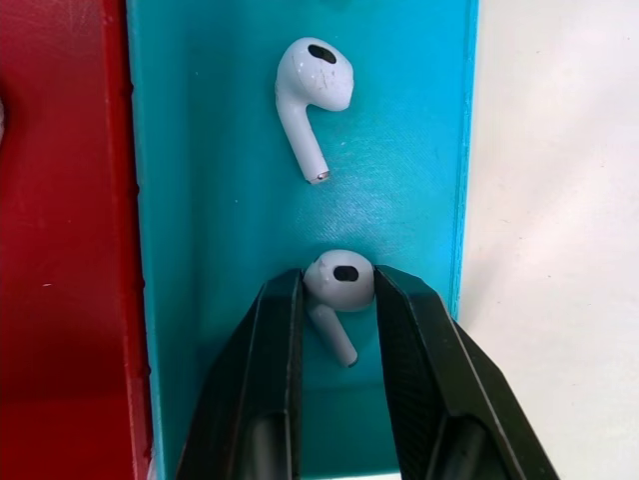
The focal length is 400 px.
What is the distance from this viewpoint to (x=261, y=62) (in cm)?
9.1

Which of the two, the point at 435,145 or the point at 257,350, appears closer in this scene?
the point at 257,350

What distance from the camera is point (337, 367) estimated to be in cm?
10.2

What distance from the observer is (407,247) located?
10.4 centimetres

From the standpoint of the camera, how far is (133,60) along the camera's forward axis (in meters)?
0.064

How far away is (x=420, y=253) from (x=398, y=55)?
5.0 centimetres

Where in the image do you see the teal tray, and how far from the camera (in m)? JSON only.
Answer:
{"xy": [201, 150], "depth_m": 0.092}

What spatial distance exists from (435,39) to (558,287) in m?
0.076

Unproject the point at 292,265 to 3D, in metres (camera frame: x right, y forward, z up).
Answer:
(-0.006, 0.096, -0.007)

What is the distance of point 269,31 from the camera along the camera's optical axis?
90 millimetres

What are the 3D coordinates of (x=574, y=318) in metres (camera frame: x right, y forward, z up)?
(0.076, 0.114, -0.023)

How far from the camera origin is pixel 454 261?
4.19 inches

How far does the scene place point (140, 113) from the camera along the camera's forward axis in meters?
0.065

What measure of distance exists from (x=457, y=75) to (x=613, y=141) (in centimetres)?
4.9

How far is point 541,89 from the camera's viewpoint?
0.101m

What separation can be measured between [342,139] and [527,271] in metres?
0.064

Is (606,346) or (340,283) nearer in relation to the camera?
(340,283)

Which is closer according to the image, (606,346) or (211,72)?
(211,72)
